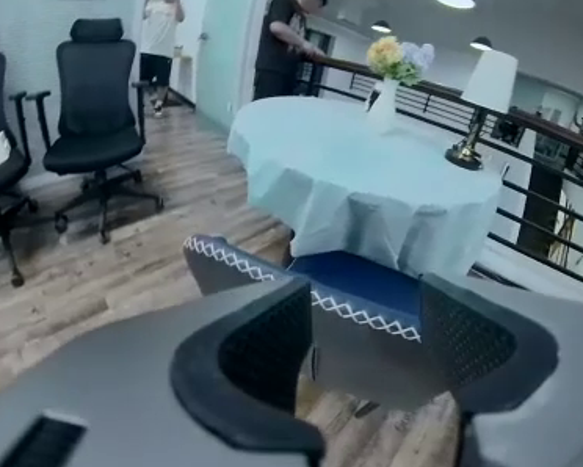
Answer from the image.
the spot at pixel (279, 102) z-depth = 900 millimetres
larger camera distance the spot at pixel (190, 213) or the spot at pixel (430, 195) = the spot at pixel (190, 213)
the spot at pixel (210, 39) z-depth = 2091 millimetres
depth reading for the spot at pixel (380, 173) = 498 millimetres
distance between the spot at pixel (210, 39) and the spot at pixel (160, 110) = 1230 millimetres
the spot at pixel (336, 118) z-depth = 819 millimetres
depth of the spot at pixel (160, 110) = 2877 millimetres
